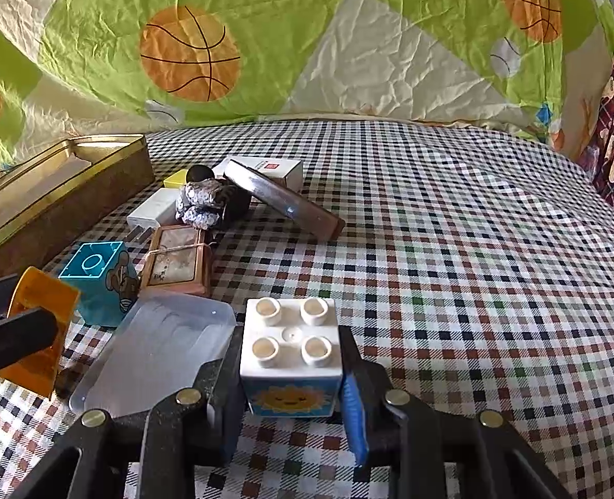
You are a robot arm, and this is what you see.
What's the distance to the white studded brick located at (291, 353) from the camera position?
9.3 cm
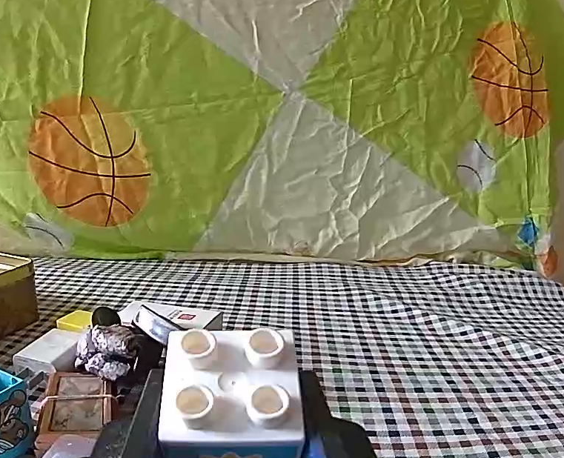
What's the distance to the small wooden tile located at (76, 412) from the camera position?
20.3 cm
